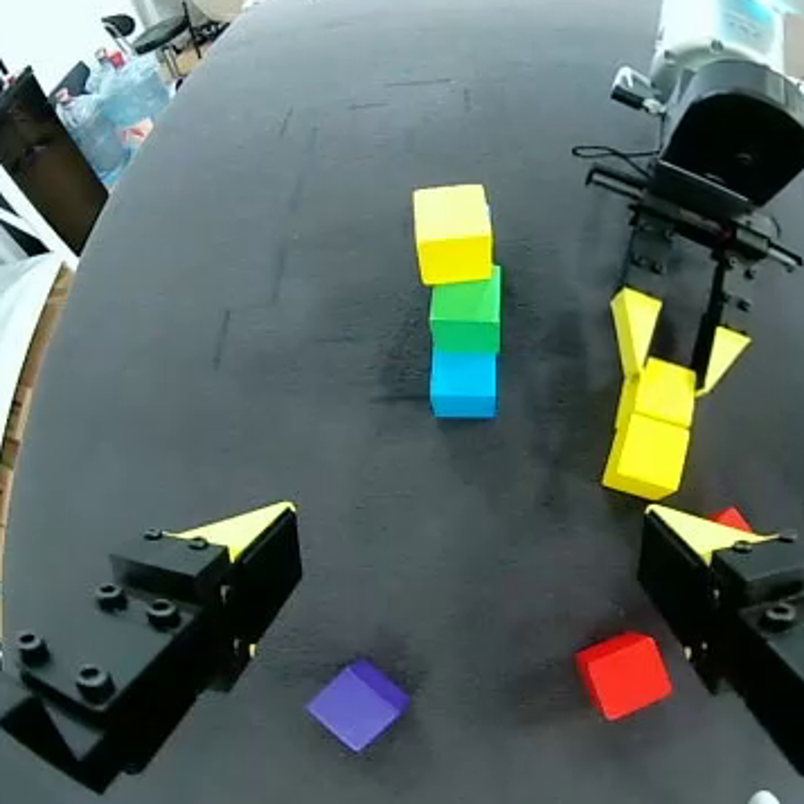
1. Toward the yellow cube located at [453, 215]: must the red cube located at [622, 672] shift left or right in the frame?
left
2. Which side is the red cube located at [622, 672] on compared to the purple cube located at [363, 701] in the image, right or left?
right
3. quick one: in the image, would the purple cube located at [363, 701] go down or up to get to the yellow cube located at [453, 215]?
up
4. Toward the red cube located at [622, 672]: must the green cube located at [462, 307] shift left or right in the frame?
right
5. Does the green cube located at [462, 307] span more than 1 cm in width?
yes
